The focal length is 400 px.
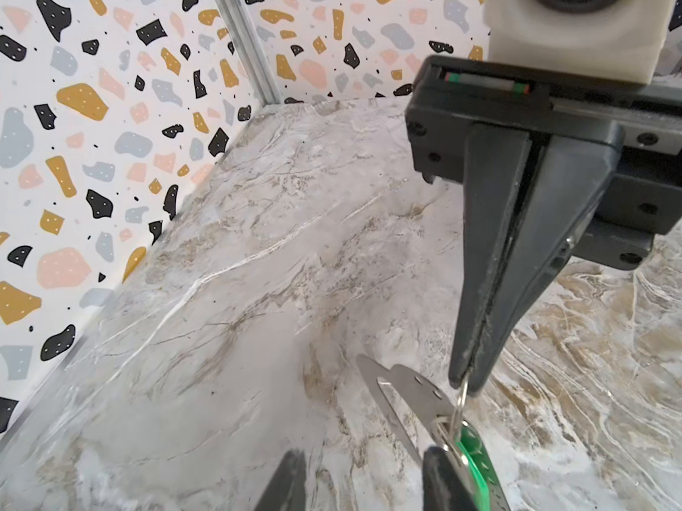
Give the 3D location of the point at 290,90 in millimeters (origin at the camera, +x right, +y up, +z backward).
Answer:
(-107, 327, -849)

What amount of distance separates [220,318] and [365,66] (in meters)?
0.521

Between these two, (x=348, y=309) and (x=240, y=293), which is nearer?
(x=348, y=309)

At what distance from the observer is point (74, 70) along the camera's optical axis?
1.735ft

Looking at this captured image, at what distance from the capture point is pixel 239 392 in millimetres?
408

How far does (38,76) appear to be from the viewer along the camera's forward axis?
49.3 cm

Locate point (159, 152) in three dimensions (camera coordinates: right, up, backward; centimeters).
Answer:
(-28.7, 15.4, -64.9)

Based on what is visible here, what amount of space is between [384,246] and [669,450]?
308mm

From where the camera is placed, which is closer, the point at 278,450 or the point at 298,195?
the point at 278,450

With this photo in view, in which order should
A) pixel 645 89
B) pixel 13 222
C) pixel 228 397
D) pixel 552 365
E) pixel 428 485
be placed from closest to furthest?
pixel 428 485, pixel 645 89, pixel 552 365, pixel 228 397, pixel 13 222

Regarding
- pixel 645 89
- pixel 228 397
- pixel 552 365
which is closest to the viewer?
pixel 645 89

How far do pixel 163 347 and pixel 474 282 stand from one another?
438mm

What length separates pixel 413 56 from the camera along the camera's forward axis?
27.68 inches

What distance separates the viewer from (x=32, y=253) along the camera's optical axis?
0.502 meters

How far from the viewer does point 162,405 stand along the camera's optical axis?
425 millimetres

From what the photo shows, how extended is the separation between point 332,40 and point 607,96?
0.699 metres

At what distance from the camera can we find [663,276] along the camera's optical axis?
0.356 m

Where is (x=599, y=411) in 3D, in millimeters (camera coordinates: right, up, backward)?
(203, -114, -304)

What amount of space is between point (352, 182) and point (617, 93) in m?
0.459

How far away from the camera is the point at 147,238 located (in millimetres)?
640

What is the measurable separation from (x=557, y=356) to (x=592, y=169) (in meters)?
0.273

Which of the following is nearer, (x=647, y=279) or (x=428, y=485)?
(x=428, y=485)

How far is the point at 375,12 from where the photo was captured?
0.672 meters
